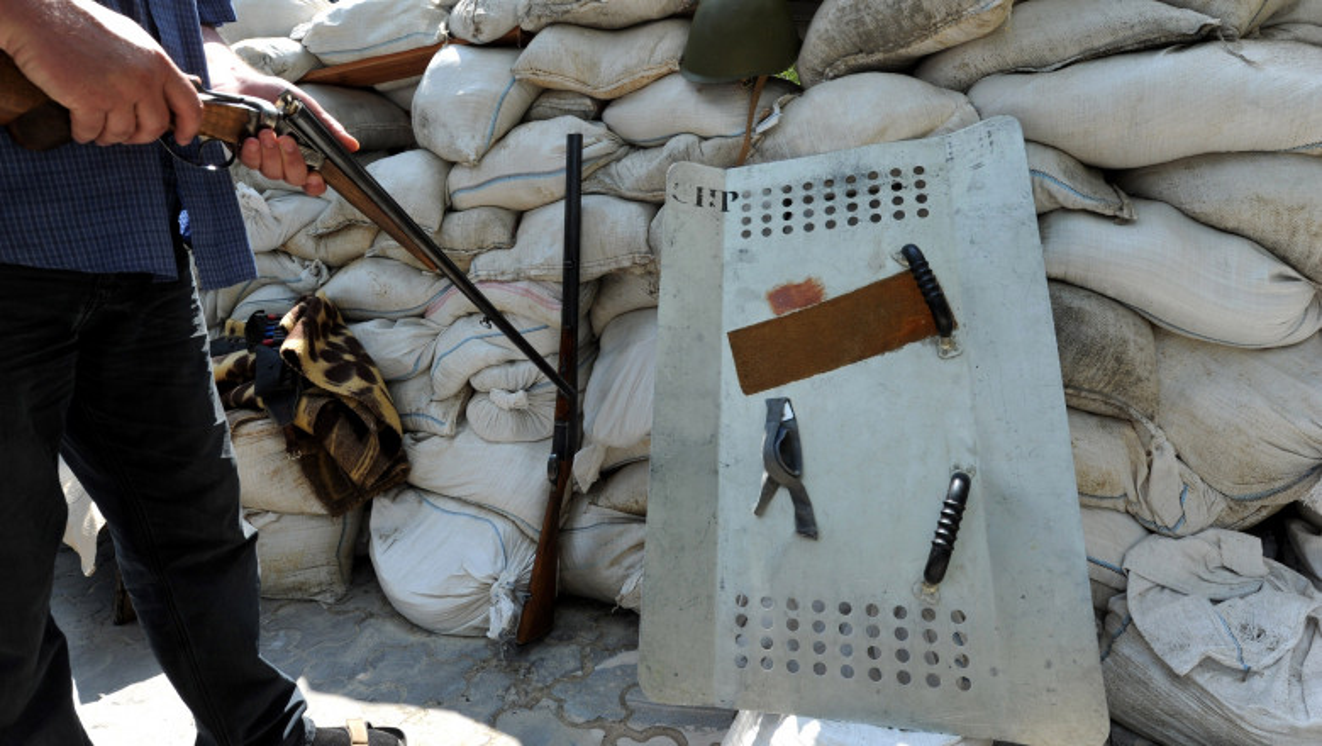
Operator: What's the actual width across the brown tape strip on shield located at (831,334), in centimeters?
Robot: Best guess: 11.4 cm.
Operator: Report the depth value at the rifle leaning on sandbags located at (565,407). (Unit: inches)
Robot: Close to 112.3 in.
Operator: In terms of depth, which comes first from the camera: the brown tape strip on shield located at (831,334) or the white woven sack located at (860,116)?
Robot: Should be the brown tape strip on shield.
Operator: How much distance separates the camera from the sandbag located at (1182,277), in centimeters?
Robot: Around 222.3 cm.
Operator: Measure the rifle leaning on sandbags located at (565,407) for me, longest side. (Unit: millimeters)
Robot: Approximately 1271 mm.
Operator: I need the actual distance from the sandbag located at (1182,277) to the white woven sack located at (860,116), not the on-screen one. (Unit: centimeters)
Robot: Around 71.9 cm, point to point.
